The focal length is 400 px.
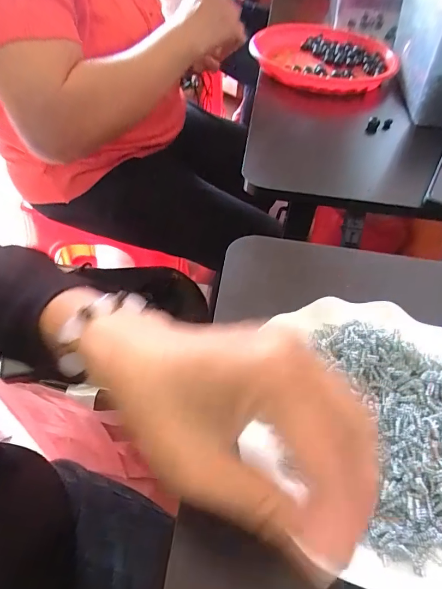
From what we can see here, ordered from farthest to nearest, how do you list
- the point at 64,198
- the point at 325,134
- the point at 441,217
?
the point at 64,198 → the point at 325,134 → the point at 441,217

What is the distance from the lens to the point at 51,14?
49.1cm

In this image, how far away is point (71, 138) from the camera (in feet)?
1.93

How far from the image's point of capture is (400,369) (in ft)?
0.90

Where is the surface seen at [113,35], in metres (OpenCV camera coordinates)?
(-0.180, -0.432, 0.661)

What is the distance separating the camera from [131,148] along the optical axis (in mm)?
680

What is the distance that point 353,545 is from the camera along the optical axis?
0.477ft

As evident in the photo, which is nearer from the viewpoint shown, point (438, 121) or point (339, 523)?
point (339, 523)

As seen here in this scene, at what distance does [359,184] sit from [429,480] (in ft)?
1.89

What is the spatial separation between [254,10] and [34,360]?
1393 mm

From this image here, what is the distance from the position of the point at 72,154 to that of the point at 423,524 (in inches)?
24.80

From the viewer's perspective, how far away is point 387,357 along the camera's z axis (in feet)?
0.92

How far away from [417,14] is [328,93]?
0.893 ft

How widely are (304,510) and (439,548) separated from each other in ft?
0.39

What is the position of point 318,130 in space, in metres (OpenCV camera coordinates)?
(0.161, -0.270, 0.651)

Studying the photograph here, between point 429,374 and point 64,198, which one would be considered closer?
point 429,374

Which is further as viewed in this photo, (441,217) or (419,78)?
(419,78)

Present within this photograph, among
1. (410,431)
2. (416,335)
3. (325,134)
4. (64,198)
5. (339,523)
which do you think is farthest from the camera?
(64,198)

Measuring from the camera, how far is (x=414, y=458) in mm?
236

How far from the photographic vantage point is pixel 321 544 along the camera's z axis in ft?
0.47

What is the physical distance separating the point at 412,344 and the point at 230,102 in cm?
223.6

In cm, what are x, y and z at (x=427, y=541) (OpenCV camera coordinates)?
(11.0, 13.2, 21.1)

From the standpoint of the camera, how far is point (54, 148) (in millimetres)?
600
